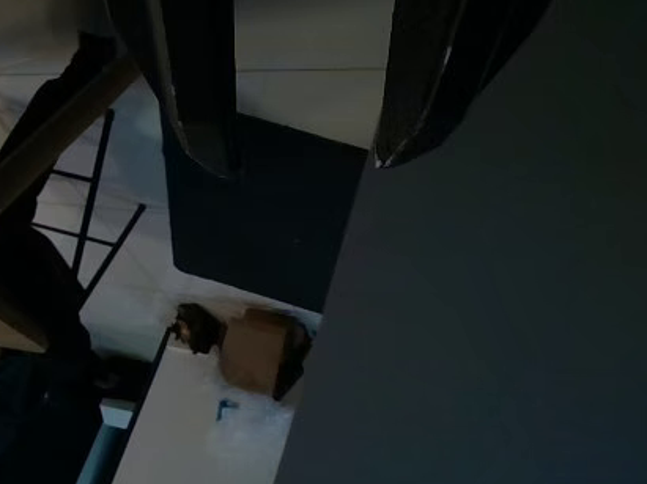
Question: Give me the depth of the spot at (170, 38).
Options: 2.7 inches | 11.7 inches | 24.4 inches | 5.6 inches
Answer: 2.7 inches

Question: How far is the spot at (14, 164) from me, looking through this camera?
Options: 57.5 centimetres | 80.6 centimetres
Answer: 80.6 centimetres

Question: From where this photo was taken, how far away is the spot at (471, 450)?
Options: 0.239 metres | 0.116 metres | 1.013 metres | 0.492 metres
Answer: 0.492 metres

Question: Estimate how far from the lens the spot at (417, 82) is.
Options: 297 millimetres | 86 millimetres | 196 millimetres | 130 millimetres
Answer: 86 millimetres

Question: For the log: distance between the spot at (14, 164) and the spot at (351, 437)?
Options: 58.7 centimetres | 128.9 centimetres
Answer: 58.7 centimetres

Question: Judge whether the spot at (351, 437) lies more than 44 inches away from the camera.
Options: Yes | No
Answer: No

